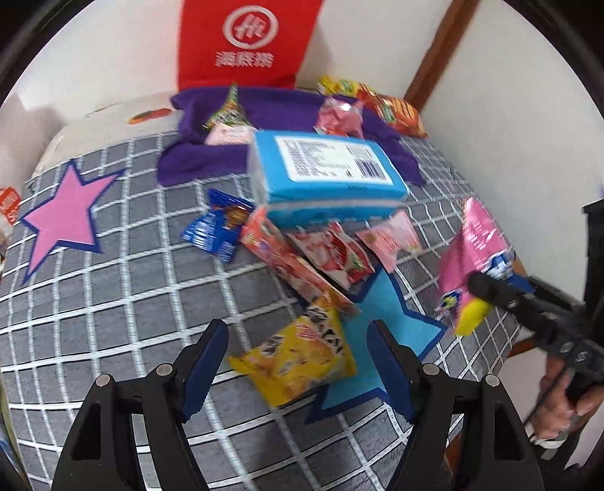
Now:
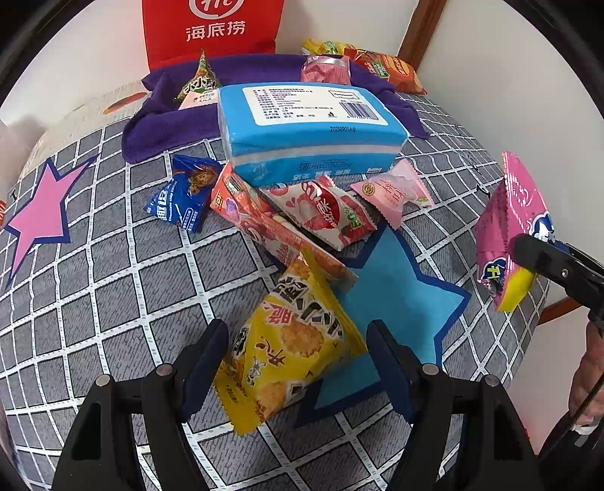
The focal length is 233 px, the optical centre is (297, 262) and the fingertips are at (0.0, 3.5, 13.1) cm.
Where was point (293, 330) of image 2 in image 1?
[318, 348]
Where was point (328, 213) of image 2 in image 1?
[338, 258]
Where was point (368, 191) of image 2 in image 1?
[370, 239]
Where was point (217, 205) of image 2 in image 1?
[248, 242]
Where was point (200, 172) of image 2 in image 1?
[234, 209]
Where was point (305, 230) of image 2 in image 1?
[320, 271]
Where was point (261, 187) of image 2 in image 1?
[285, 229]
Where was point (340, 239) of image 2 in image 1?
[346, 279]
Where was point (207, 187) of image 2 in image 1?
[239, 225]
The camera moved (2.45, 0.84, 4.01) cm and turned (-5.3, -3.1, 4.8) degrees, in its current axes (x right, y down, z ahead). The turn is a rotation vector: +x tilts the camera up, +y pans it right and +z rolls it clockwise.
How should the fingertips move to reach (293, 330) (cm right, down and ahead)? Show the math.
In image 1: (318, 348)
Lens distortion: small
Without the rotation = (318, 348) rotated by (5.3, 3.1, -4.8) degrees = (336, 322)
Shift in x = 336 - 293 = 43 px
Pixels from centre = 336 - 297 = 39 px
Depth = (focal length * move right - pixels from centre * move ahead) / shift = (233 * 2.45 - 39 * 4.01) / 43 = (570.85 - 156.39) / 43 = 414.46 / 43 = 9.6 cm
Right of the camera = (x - centre x) * depth / focal length = (293 - 297) * 9.6 / 233 = -0.2 cm
Down from the camera = (y - centre y) * depth / focal length = (330 - 262) * 9.6 / 233 = 2.8 cm
From the fingertips = (right, down, depth) - fingertips = (-0.2, 2.8, 9.6) - (0.0, 3.5, 13.1) = (-0.2, -0.7, -3.5) cm
If I closed now, would that point be between the fingertips? maybe
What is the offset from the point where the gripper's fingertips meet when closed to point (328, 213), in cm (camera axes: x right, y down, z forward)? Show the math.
In image 1: (338, 258)
Lens distortion: small
Without the rotation = (338, 258) rotated by (5.3, 3.1, -4.8) degrees = (350, 232)
Shift in x = 350 - 328 = 22 px
Pixels from centre = 350 - 297 = 53 px
Depth = (focal length * move right - pixels from centre * move ahead) / shift = (233 * 2.45 - 53 * 4.01) / 22 = (570.85 - 212.53) / 22 = 358.32 / 22 = 16.3 cm
Right of the camera = (x - centre x) * depth / focal length = (328 - 297) * 16.3 / 233 = 2.2 cm
Down from the camera = (y - centre y) * depth / focal length = (213 - 262) * 16.3 / 233 = -3.4 cm
From the fingertips = (right, down, depth) - fingertips = (2.2, -3.4, 16.3) - (0.0, 3.5, 13.1) = (2.2, -6.9, 3.2) cm
If I closed now, would that point be between the fingertips? no
